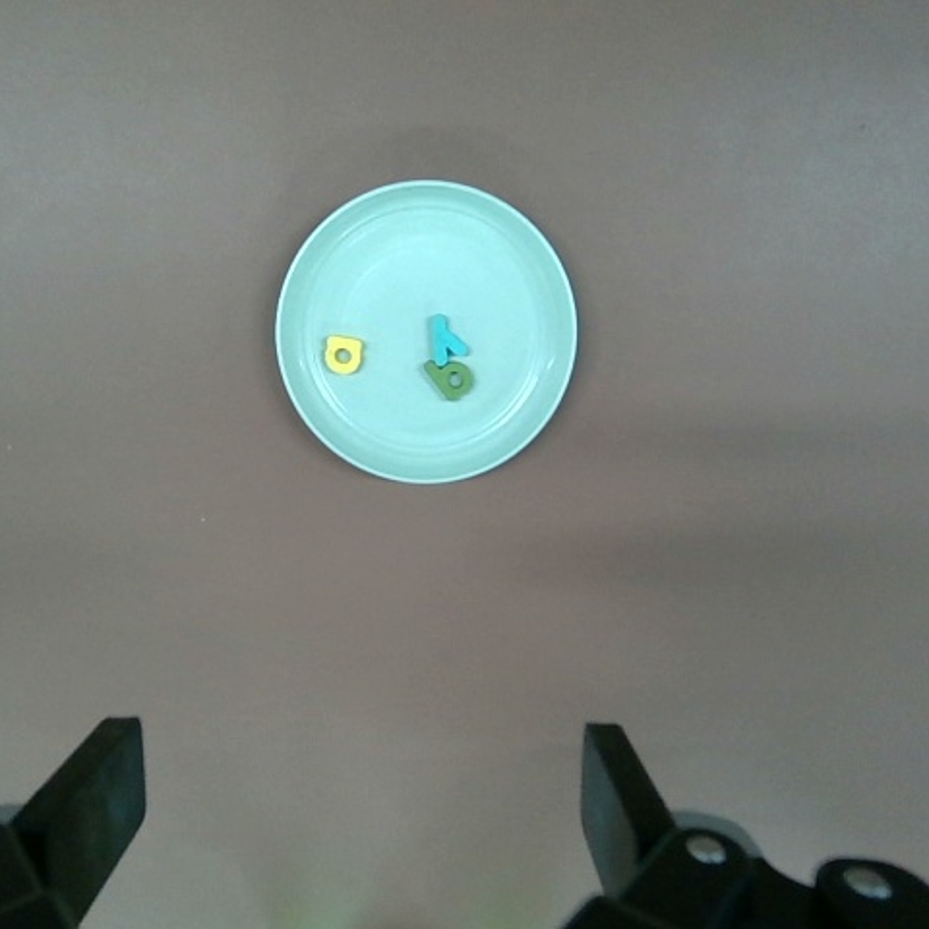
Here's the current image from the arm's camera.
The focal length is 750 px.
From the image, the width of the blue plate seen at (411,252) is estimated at 0.197 m.
